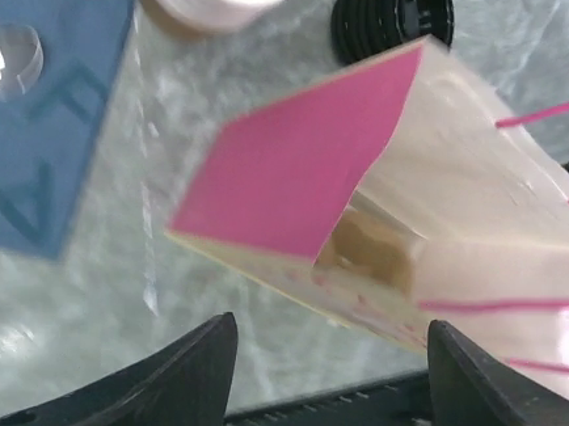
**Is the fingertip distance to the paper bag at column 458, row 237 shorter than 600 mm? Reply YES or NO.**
YES

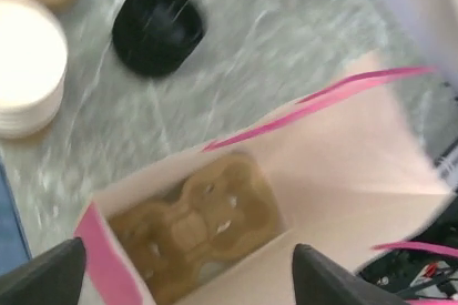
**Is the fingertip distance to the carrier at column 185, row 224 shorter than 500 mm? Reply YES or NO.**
YES

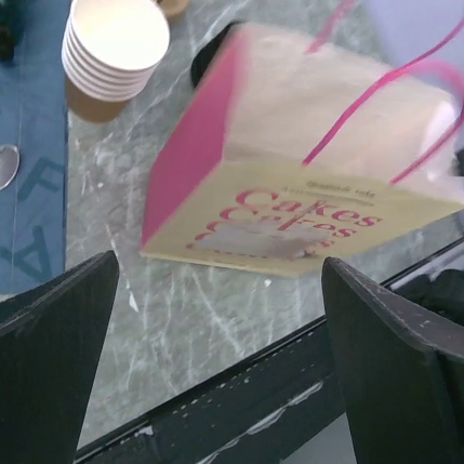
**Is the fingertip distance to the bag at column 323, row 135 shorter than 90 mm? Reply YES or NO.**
NO

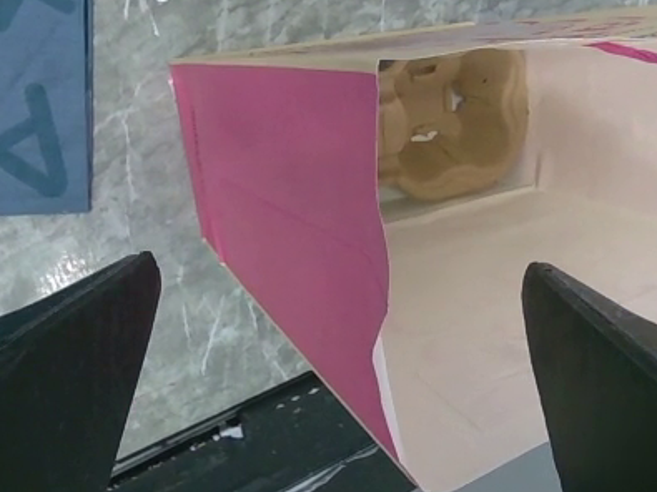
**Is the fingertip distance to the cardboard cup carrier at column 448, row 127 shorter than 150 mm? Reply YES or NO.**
NO

